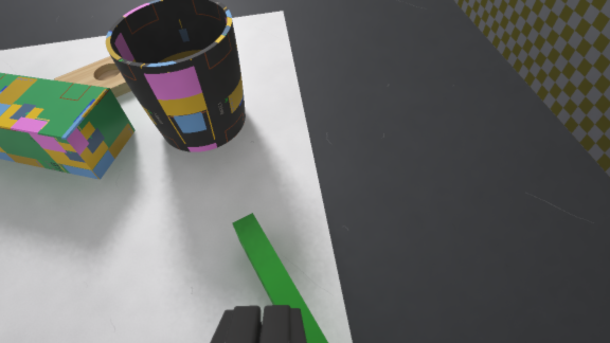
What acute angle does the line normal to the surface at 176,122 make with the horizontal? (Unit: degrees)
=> 5°.
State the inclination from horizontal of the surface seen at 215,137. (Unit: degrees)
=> 83°.
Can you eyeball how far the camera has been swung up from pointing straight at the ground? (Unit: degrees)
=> 38°.
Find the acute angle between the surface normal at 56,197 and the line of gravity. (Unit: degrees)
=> 0°.
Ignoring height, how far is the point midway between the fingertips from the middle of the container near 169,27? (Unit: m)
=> 0.191 metres.
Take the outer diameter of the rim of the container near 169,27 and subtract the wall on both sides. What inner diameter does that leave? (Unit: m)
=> 0.072 metres.
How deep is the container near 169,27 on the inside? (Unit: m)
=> 0.070 metres.
